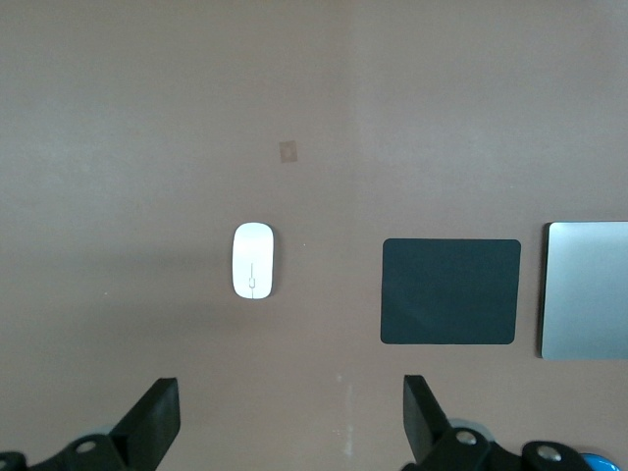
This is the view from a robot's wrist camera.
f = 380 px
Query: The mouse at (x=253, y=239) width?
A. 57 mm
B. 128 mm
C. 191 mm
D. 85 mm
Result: A.
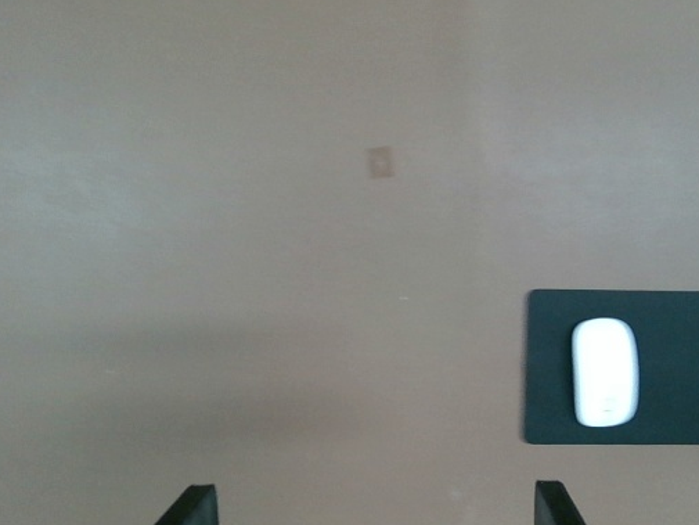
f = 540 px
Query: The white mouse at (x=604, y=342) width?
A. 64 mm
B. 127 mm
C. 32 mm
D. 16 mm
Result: A.
